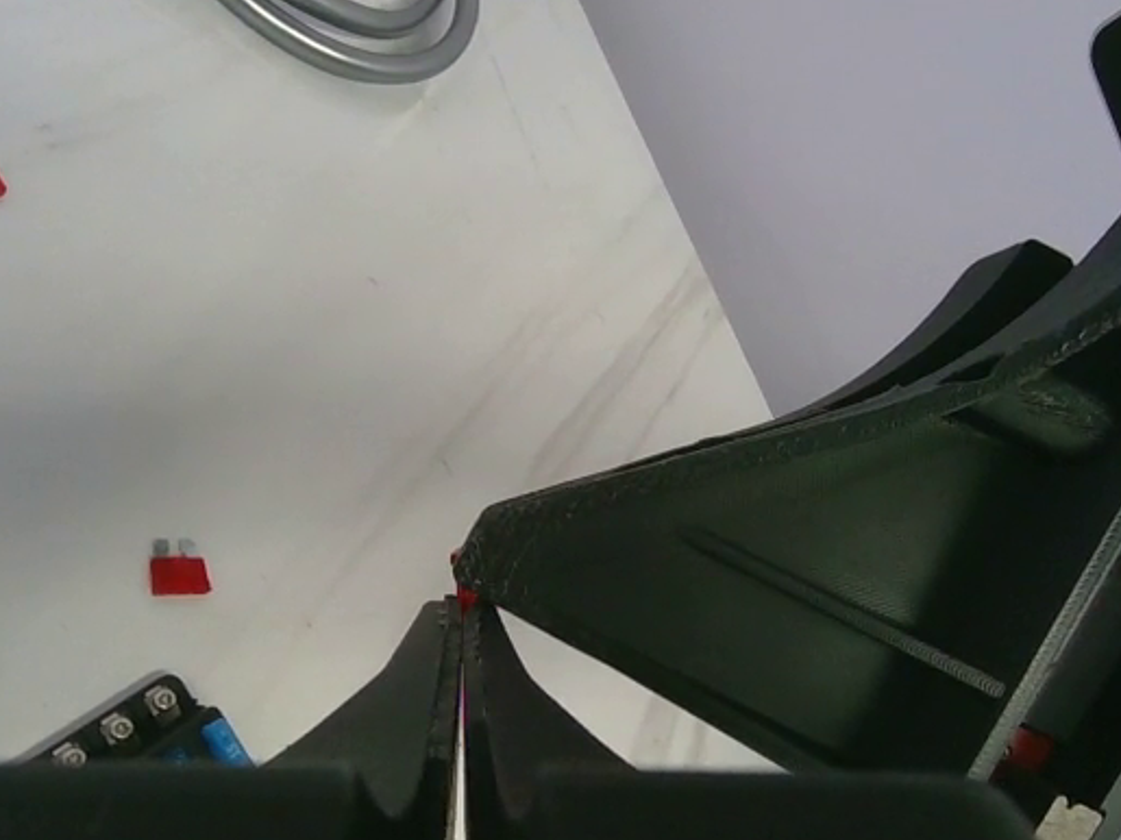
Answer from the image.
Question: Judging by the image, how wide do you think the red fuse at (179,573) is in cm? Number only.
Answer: 1.7

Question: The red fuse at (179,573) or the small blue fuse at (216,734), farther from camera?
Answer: red fuse

